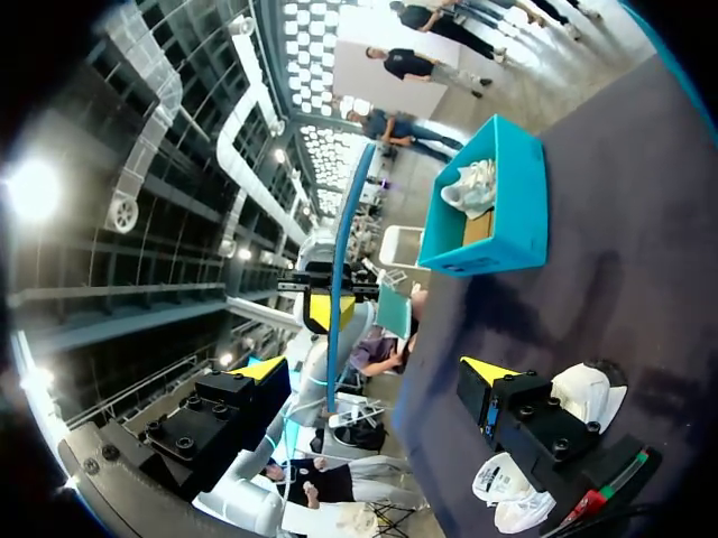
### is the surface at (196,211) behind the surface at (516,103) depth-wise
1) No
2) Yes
2)

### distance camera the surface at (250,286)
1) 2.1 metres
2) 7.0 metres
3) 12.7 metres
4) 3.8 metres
2)

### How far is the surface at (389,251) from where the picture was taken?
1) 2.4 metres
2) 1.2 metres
1)

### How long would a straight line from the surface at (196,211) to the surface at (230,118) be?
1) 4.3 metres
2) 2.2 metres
2)

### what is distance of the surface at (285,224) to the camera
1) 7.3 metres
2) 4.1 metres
1)

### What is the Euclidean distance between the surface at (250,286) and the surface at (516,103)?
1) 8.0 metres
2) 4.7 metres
1)

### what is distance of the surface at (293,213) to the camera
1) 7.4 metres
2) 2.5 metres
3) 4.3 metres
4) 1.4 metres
1)

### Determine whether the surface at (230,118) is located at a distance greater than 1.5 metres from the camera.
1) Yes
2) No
1)

